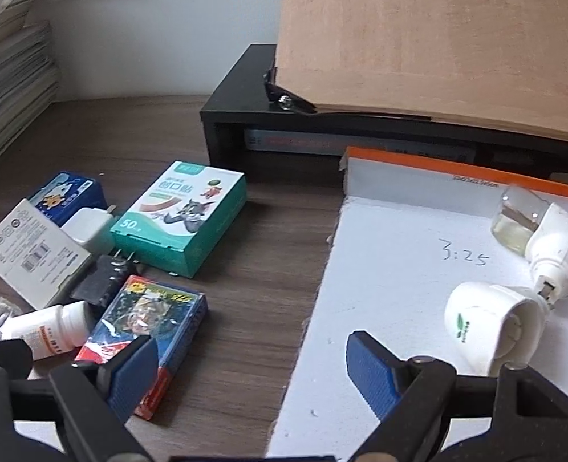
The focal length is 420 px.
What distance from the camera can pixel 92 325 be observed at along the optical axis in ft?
0.84

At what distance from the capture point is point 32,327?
23.7 centimetres

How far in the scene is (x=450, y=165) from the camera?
324 millimetres

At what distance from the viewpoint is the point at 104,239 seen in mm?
320

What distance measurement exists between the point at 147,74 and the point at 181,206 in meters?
0.34

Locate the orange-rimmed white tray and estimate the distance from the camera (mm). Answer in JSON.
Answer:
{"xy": [363, 261], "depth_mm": 311}

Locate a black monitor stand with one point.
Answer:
(238, 124)

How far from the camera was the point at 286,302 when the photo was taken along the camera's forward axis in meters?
0.29

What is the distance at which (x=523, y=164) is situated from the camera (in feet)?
1.21

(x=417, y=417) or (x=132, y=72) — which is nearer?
(x=417, y=417)

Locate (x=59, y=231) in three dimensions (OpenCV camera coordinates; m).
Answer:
(-0.168, 0.000, 0.287)

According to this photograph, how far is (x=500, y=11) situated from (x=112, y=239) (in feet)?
1.34

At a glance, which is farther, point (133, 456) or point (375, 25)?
point (375, 25)

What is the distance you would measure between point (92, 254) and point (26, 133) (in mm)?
349

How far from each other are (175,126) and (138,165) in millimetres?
87

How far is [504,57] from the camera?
1.050 ft

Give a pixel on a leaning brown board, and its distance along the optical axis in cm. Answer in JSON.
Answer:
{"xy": [454, 32], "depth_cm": 33.1}

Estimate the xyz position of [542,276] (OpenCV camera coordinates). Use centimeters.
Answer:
(17.8, 3.0, 25.2)

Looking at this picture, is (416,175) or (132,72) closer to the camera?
(416,175)

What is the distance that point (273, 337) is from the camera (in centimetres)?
26.8
